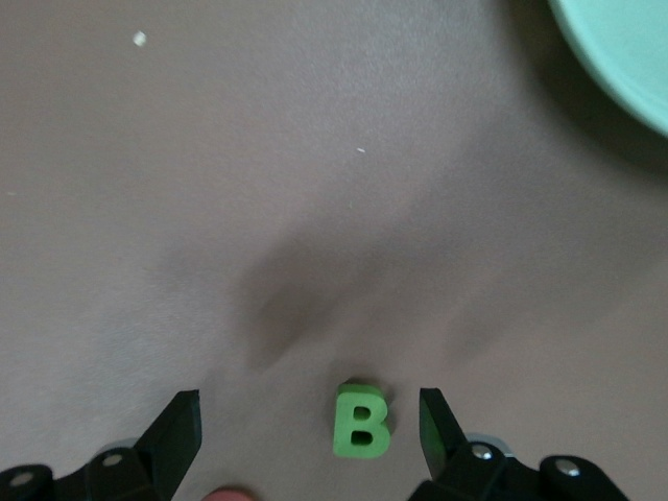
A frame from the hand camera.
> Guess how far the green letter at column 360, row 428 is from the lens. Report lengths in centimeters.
18.1 cm
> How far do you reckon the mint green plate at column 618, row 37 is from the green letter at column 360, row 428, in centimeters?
19.0 cm
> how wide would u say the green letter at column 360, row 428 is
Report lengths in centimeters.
2.2 cm
